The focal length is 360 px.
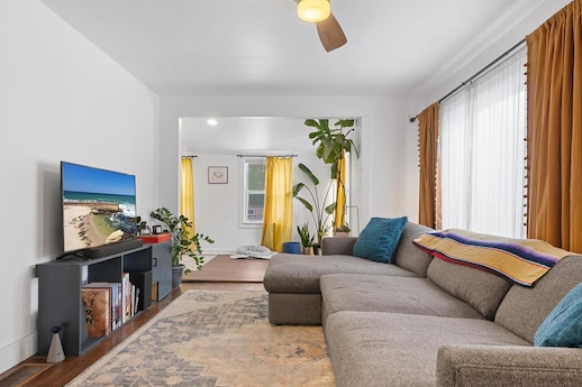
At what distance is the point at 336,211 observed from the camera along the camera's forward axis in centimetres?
640

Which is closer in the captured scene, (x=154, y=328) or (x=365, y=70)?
(x=154, y=328)

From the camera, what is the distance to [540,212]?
209cm

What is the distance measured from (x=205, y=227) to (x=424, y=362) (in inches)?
277

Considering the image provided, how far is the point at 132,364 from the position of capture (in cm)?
213

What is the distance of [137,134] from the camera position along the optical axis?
4048 millimetres

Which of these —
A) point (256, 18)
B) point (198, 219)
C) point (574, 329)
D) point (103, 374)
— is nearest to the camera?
point (574, 329)

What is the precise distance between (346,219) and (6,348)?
15.3ft

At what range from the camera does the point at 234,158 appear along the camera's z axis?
7.92m

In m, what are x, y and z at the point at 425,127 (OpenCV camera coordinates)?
(1.50, -0.74, 4.13)

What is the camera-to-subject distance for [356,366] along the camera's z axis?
3.99ft

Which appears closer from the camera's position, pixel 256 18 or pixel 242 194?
pixel 256 18

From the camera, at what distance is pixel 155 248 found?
11.6 ft

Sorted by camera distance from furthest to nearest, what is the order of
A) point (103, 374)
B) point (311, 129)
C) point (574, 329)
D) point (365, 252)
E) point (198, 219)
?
point (198, 219), point (311, 129), point (365, 252), point (103, 374), point (574, 329)

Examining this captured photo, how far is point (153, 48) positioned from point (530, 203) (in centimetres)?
315

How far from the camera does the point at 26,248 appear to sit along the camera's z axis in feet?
7.42

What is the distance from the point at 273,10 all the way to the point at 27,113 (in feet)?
5.79

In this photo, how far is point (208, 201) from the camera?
7.87 meters

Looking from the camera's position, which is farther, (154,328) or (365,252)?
(365,252)

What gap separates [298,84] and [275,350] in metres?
2.94

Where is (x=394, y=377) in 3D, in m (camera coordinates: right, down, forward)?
(0.31, 0.56, 1.08)

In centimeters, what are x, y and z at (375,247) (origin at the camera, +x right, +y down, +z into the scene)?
(78, 50, 334)

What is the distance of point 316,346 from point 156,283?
1.90m
